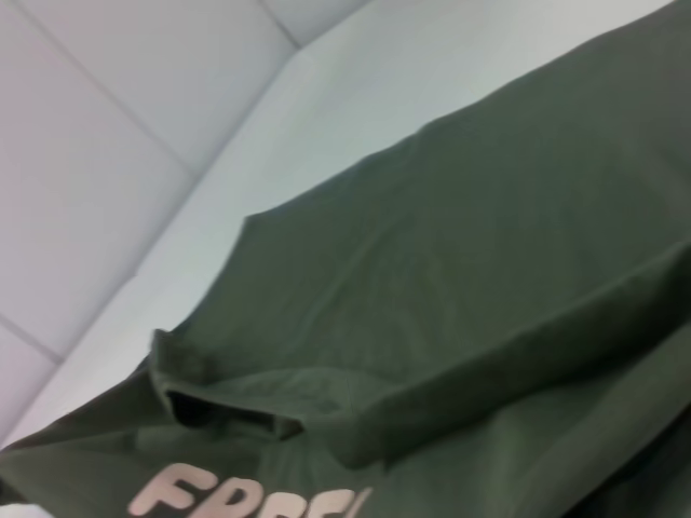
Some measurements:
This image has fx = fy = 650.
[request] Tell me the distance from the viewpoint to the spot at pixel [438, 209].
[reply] 47.9 centimeters
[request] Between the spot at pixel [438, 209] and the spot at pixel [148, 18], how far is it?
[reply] 84.5 centimeters
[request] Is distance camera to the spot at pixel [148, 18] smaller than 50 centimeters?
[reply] nope
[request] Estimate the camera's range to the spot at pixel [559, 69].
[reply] 50.4 centimeters
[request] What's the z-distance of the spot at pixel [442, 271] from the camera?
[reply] 42.5 centimeters
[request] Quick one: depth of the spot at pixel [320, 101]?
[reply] 93.9 centimeters
